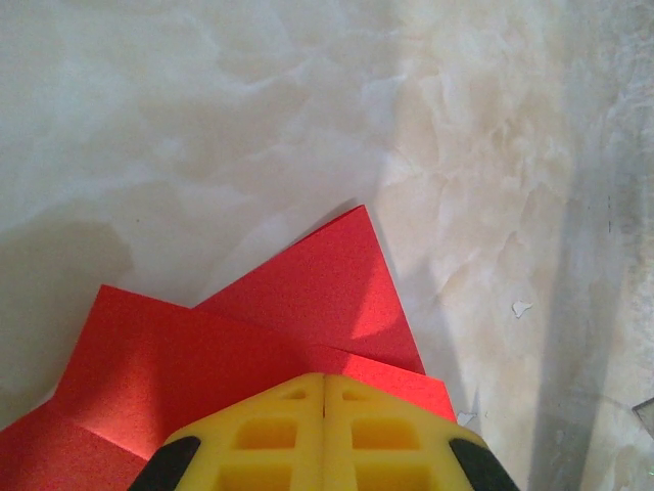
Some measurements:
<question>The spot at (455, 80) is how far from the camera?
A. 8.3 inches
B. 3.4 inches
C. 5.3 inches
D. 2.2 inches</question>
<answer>C</answer>
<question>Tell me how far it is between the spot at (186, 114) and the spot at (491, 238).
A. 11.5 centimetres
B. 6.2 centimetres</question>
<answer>A</answer>
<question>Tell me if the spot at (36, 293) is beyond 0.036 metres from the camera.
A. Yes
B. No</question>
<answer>A</answer>
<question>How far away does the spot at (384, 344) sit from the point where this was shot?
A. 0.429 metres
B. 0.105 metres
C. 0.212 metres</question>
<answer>B</answer>
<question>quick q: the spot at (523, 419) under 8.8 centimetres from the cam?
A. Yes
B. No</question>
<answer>B</answer>
